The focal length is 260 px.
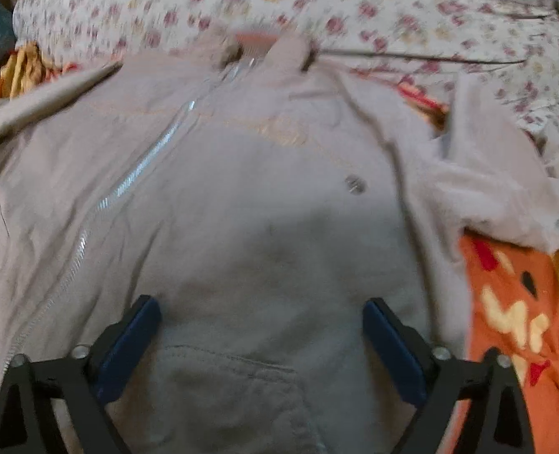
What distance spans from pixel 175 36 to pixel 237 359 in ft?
1.450

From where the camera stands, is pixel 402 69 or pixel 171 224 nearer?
pixel 171 224

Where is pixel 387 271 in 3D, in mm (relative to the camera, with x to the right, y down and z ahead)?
(58, 23, 127)

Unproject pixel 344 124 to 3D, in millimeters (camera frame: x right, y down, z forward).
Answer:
(58, -88, 205)

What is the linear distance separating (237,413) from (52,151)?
25.2 centimetres

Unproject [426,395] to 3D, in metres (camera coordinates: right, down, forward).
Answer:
(0.044, 0.049, 0.054)

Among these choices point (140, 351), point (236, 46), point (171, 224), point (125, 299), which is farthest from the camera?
point (236, 46)

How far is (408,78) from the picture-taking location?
28.9 cm

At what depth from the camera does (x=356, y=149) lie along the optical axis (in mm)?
186

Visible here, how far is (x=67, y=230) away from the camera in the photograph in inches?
4.75

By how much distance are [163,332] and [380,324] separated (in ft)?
0.301

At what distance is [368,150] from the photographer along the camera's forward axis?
0.188 metres

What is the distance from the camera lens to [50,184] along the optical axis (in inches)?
5.51

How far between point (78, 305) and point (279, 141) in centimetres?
16.8

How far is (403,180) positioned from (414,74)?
0.868ft

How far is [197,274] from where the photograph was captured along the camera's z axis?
0.116m

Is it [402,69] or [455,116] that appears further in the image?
[402,69]

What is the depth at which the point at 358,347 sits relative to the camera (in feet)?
0.341

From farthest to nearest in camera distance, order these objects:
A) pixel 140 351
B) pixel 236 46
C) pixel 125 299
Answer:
1. pixel 236 46
2. pixel 125 299
3. pixel 140 351

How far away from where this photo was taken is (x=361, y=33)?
0.874ft

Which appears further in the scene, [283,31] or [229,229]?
[283,31]

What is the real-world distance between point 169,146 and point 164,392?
160 mm

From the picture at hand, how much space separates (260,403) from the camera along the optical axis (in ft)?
0.285
